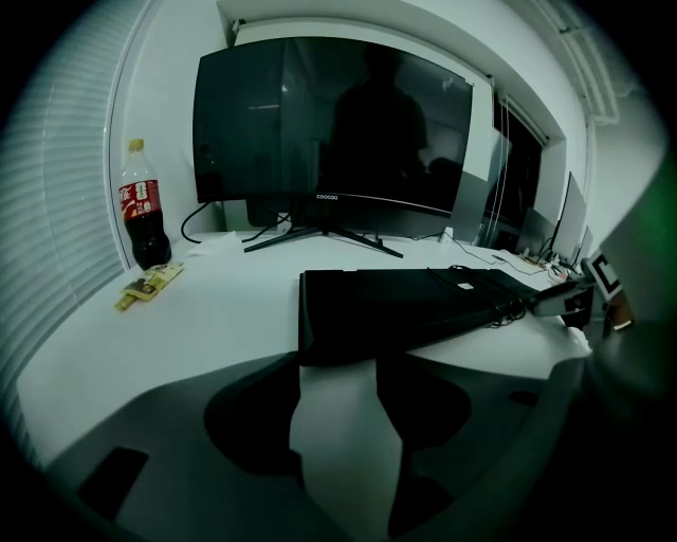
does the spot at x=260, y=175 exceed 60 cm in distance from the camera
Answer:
no
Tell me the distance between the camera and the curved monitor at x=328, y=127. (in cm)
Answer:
24.1 cm
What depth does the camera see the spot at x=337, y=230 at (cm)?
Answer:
39.9 cm
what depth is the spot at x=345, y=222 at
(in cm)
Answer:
46.0 cm
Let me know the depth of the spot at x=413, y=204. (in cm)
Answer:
33.0 cm
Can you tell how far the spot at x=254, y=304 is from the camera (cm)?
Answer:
17.1 cm
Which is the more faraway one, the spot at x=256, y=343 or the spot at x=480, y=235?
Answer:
the spot at x=480, y=235
